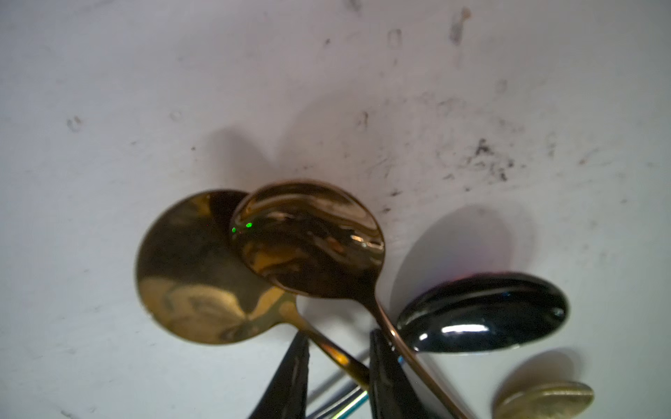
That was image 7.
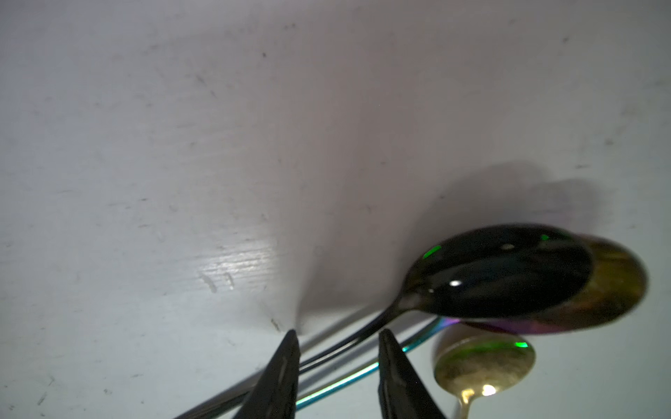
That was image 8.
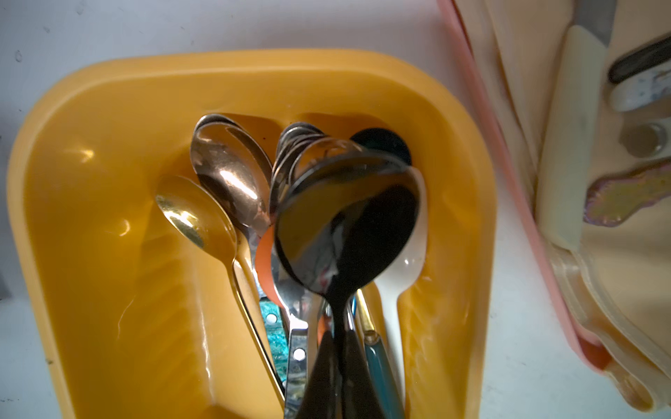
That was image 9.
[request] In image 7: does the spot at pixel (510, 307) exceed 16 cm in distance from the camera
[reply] No
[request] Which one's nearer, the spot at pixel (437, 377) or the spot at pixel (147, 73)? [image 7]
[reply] When the spot at pixel (437, 377) and the spot at pixel (147, 73) are compared by distance to the camera, the closer is the spot at pixel (147, 73).
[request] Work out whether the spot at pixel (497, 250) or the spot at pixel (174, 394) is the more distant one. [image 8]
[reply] Between the spot at pixel (497, 250) and the spot at pixel (174, 394), the greater distance from the camera belongs to the spot at pixel (174, 394).
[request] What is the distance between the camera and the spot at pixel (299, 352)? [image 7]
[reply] Seen from the camera, the spot at pixel (299, 352) lies at a depth of 8.0 cm.
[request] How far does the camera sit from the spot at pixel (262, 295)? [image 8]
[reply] The camera sees the spot at pixel (262, 295) at a depth of 9.0 cm.
